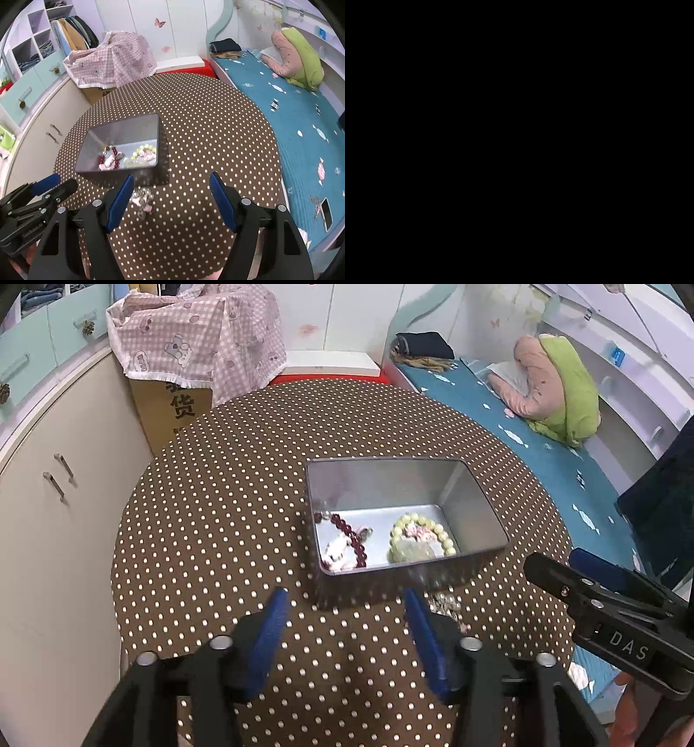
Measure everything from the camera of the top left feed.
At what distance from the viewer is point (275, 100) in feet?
2.15

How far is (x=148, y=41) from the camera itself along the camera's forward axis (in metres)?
1.19

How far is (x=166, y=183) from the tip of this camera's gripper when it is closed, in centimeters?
7.7

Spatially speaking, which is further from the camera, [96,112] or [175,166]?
[96,112]

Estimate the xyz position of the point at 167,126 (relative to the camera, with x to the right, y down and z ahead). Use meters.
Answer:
(-0.005, -0.035, 0.277)

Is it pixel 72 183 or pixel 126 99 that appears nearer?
pixel 72 183

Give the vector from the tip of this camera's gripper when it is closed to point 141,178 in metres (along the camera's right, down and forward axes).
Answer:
(-0.041, 0.012, 0.050)

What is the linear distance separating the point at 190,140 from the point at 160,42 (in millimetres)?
1525

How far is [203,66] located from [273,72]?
74.9cm

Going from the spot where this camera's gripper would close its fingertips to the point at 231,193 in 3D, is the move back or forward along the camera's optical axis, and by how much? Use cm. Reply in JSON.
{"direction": "back", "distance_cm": 4.6}

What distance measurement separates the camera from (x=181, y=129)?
266mm

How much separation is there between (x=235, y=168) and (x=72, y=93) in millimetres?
1182

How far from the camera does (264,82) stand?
781 millimetres

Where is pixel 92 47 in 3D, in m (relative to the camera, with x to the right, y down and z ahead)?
(-0.834, -1.039, 0.973)

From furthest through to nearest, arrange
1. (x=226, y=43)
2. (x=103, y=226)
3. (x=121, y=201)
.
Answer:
(x=226, y=43) > (x=121, y=201) > (x=103, y=226)

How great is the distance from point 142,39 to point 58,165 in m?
1.37

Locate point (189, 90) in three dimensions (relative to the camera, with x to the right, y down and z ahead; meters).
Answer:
(0.053, -0.146, 0.345)

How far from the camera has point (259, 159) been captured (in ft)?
0.63

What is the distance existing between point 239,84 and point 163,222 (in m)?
0.99

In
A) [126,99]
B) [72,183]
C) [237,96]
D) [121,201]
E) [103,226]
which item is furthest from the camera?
[126,99]

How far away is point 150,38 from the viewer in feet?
3.85

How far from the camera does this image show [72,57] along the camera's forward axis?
0.69 m

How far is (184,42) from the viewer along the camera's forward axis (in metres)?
1.23

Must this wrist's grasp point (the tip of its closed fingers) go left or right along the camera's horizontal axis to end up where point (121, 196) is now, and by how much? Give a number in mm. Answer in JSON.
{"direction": "left", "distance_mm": 36}

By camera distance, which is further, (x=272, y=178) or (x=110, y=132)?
(x=110, y=132)

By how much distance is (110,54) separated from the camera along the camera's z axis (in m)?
0.69

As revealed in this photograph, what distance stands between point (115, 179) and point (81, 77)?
1055 millimetres
